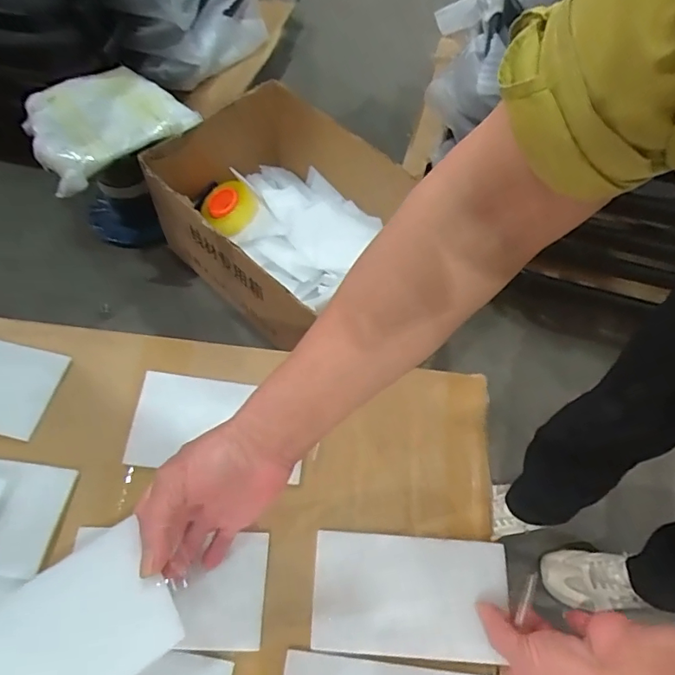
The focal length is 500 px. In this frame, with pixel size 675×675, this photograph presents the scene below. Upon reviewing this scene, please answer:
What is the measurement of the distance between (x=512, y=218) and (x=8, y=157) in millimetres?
1566

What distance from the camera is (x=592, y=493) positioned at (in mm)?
727

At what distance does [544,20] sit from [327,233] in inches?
34.95

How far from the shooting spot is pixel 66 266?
117.4 centimetres

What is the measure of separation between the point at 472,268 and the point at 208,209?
0.95 m

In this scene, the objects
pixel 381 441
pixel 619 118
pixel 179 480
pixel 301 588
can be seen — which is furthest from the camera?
pixel 381 441

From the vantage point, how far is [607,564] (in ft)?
2.82

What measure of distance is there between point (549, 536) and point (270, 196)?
2.986 ft

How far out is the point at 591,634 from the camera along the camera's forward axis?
0.30 m

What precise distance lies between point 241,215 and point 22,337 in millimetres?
764

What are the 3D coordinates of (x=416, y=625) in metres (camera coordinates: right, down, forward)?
(0.057, 0.208, 0.363)

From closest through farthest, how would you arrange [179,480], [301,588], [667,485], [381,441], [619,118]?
[619,118] < [179,480] < [301,588] < [381,441] < [667,485]

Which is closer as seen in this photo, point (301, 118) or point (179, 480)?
point (179, 480)

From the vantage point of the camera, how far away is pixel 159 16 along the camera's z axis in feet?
3.71

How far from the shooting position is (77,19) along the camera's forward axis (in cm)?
101.7

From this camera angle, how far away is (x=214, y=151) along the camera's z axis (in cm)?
116.0

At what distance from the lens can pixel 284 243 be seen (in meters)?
1.10

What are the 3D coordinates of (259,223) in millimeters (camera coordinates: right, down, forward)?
(-172, -251, 1105)

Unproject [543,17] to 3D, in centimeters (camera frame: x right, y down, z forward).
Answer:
(9.7, -15.1, 23.7)

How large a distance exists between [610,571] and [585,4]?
910 millimetres

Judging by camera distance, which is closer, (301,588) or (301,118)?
(301,588)

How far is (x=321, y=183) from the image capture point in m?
1.25

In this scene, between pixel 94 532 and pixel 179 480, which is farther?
pixel 94 532
